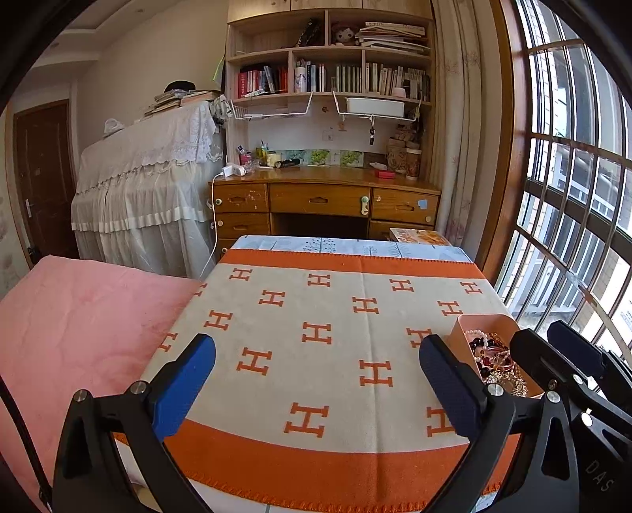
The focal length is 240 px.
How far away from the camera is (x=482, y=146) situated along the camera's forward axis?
0.786 m

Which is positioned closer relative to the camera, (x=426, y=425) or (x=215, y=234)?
(x=426, y=425)

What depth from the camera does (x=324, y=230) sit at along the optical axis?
51.17 inches

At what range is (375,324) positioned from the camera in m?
0.394

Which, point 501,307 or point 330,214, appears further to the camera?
point 330,214

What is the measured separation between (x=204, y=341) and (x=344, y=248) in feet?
1.808

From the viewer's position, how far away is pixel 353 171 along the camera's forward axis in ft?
4.352

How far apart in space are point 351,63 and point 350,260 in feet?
4.268

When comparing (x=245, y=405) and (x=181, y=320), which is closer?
(x=245, y=405)

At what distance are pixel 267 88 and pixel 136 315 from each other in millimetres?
1402

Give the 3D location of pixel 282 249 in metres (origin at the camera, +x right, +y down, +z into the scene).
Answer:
(-0.083, -0.046, 0.624)

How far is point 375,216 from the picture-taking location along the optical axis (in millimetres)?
1127

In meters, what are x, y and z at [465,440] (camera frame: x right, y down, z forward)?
(0.188, 0.215, 0.200)

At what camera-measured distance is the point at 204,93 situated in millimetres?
1073

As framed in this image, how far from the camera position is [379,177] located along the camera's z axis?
1172 mm

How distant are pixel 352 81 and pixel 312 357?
1420 millimetres

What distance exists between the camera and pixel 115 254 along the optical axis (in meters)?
1.313

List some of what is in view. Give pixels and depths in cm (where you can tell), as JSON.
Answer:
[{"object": "wooden desk", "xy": [324, 197], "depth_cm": 112.2}, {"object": "pink bed", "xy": [79, 324]}, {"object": "pink tray", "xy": [462, 328]}]
